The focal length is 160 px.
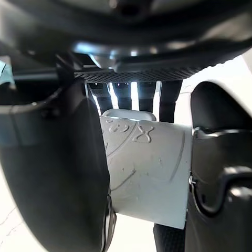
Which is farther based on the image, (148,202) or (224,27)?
(148,202)

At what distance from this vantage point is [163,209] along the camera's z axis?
3.23 inches

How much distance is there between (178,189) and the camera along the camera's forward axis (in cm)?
8.1

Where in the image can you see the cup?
[142, 168]

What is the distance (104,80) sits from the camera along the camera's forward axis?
0.275 feet

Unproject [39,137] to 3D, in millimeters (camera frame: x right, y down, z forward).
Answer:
(-22, 3, 43)

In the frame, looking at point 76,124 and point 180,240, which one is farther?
point 180,240

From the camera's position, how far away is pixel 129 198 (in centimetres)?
8.5

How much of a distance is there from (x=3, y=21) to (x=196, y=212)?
85mm

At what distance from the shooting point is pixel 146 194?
84 mm

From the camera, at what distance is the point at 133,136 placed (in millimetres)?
98

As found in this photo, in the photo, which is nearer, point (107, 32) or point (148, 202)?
point (107, 32)

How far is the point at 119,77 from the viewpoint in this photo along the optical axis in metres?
0.078

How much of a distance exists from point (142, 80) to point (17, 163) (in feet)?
0.211

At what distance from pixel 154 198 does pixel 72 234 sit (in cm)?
4.3

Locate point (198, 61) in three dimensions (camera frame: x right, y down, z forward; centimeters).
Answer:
(2.5, -2.3, 5.5)

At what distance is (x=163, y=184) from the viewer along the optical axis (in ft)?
0.273

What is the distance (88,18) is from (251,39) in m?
0.050
